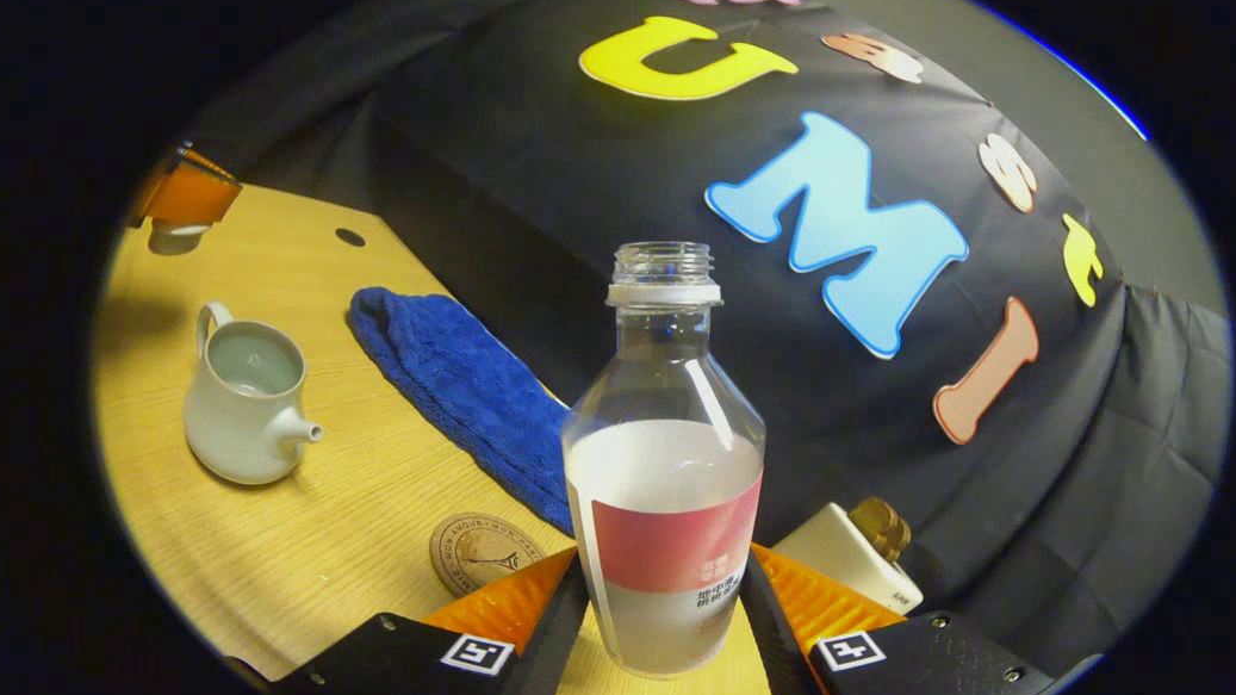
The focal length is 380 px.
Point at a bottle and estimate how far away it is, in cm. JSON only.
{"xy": [660, 427], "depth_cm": 8.8}
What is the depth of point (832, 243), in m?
0.49
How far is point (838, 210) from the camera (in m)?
0.48
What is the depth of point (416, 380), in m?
0.30
